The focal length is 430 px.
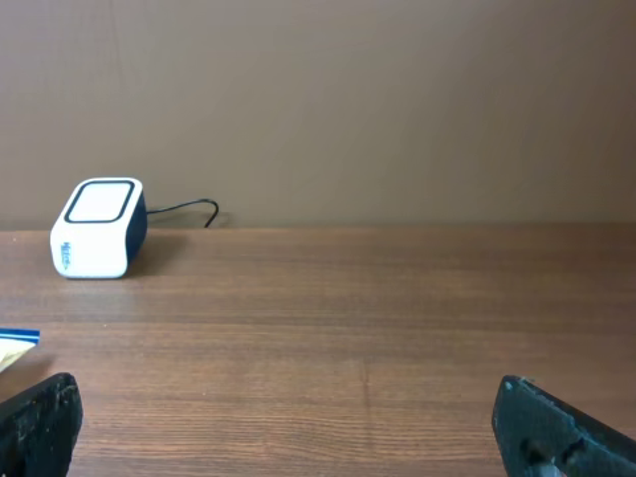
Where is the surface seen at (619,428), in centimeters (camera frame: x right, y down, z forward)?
(21.3, 13.5, 31.9)

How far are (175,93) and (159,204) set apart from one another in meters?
0.161

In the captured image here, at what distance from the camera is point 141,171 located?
59.2cm

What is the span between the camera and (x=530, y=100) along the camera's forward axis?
0.575 m

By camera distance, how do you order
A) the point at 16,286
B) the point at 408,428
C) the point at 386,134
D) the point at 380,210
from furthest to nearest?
the point at 380,210, the point at 386,134, the point at 16,286, the point at 408,428

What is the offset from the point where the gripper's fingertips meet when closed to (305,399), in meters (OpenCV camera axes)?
(-0.003, 0.090, 0.239)

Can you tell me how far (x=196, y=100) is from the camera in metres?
0.554

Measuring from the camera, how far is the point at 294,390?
342 millimetres

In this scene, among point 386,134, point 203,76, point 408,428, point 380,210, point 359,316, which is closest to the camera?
point 408,428

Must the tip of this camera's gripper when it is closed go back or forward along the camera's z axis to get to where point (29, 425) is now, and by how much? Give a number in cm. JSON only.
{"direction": "back", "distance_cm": 2.2}

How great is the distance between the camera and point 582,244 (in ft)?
1.922

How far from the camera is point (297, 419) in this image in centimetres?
31.6

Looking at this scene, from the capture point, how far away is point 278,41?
0.529 meters

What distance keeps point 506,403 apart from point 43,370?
38.6 cm

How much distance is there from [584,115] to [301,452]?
1.834 feet

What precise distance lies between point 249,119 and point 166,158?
0.427 ft

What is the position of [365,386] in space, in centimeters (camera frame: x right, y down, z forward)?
(3.7, 11.8, 34.7)

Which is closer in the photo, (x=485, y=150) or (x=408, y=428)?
(x=408, y=428)

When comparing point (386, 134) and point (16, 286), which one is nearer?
point (16, 286)

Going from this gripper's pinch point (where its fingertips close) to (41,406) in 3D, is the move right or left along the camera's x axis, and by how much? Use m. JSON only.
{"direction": "left", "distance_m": 0.045}

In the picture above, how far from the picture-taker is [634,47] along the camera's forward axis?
554 mm

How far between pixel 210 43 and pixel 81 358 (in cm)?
39.2

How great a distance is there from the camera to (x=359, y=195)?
621 mm

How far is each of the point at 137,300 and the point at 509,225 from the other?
1.679 ft

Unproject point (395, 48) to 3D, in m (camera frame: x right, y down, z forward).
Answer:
(0.095, -0.236, 0.540)

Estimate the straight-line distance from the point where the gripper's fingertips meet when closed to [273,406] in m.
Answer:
0.251
